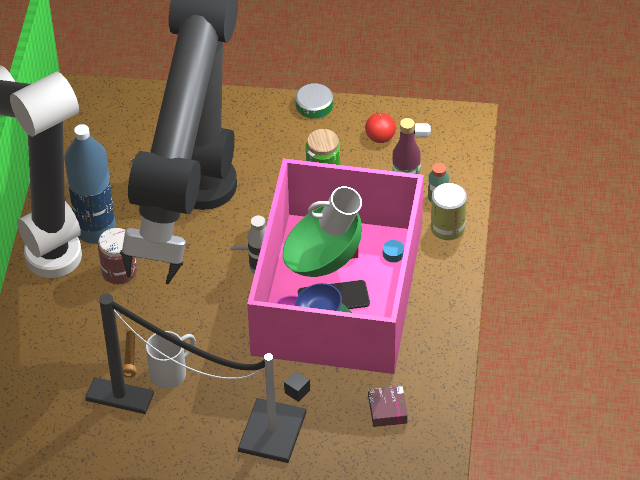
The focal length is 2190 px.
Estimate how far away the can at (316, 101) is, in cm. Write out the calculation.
Real span ≈ 8.1 cm
Opposite edges: (296, 101), (332, 101)
Apparent span = 332 − 296 = 36 px
Distance from the camera = focal length × real span / apparent span = 2190 × 8.1 / 36 = 492.8 cm
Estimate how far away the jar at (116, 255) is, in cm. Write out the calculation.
Real span ≈ 12.1 cm
Opposite edges: (113, 228), (121, 283)
Apparent span = √((121 − 113)² + (283 − 228)²) = 56 px
Distance from the camera = focal length × real span / apparent span = 2190 × 12.1 / 56 = 473.2 cm
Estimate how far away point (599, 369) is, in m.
5.368
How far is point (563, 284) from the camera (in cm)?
554.4
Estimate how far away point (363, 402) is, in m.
4.427
